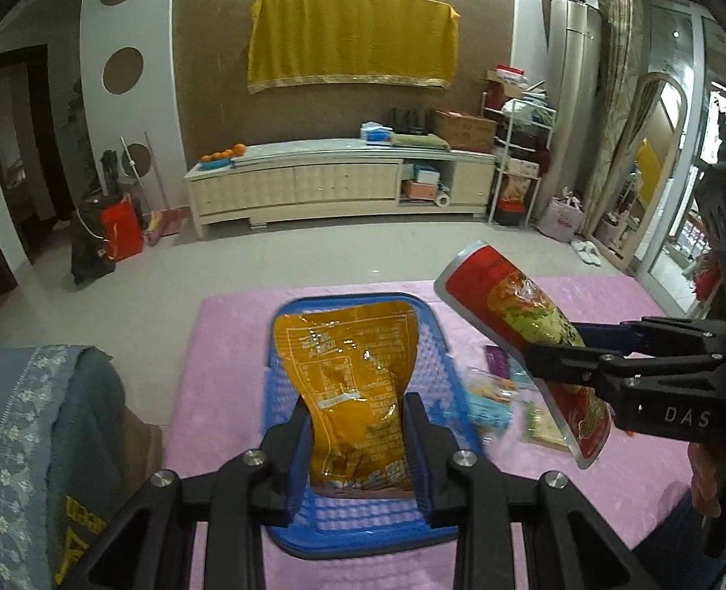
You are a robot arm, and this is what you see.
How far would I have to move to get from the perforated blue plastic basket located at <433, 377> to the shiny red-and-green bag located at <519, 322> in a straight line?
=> 15.9 cm
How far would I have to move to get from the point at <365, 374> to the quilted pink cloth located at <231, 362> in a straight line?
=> 36.2 cm
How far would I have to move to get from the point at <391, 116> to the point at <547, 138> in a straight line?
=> 91.3 cm
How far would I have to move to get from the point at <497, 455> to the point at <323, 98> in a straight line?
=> 177.6 cm
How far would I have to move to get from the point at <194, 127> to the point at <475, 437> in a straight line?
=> 193.4 cm
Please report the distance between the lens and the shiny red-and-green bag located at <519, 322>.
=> 14.3 cm
